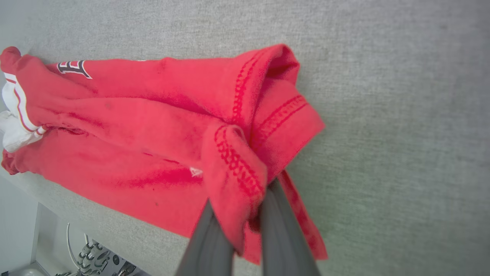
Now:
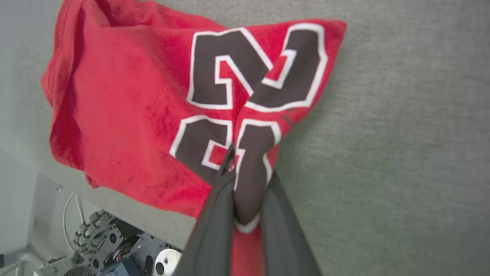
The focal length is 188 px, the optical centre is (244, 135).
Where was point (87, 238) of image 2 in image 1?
[91, 260]
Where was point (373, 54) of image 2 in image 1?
[380, 134]
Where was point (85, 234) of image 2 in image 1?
[89, 256]
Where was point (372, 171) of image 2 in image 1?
[376, 250]
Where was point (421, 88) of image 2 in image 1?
[429, 174]
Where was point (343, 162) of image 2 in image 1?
[347, 238]
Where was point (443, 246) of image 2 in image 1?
out of view
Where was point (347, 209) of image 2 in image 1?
out of view
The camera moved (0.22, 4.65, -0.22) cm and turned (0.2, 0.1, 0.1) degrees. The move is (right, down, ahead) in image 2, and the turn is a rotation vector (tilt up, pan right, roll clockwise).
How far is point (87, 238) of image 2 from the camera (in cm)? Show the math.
In image 1: (91, 260)
Lens distortion: too large to triangulate
Depth ≈ 35.4 cm
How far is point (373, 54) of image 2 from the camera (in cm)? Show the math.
In image 1: (380, 134)
Lens distortion: small
With the camera's turn undone = (380, 134) rotated by (-0.2, -0.1, -0.1) degrees = (379, 134)
Disparity in y = 134 - 54 = 80 px
Pixels from centre = 134 - 135 = -1 px
Depth = (focal length × move down - pixels from centre × move ahead) / disparity = (188 × 4.65 - (-1) × (-0.22)) / 80 = (874.2 - 0.22) / 80 = 873.98 / 80 = 10.9 cm
